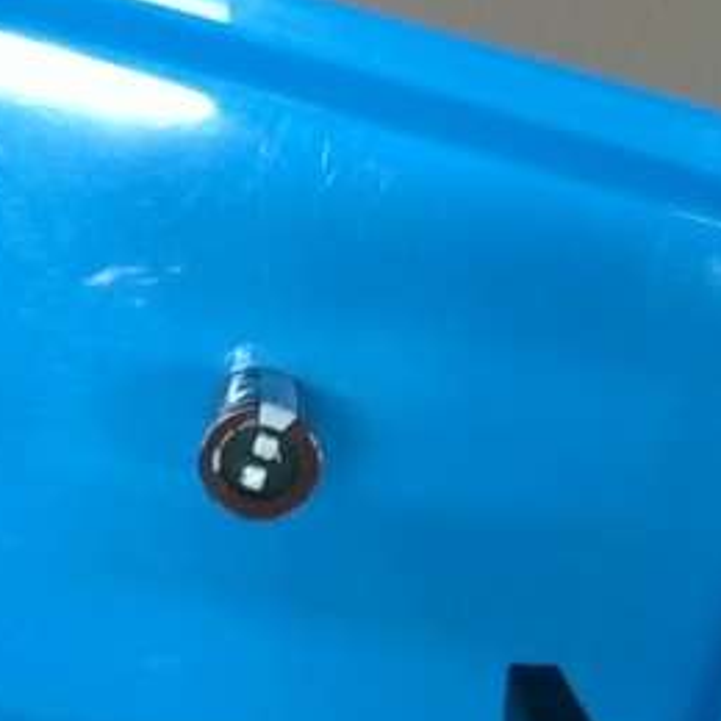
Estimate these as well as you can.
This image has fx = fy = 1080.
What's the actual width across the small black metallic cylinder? Looks like 2.7 centimeters.
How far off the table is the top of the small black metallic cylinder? Its top is 4.4 centimeters up.
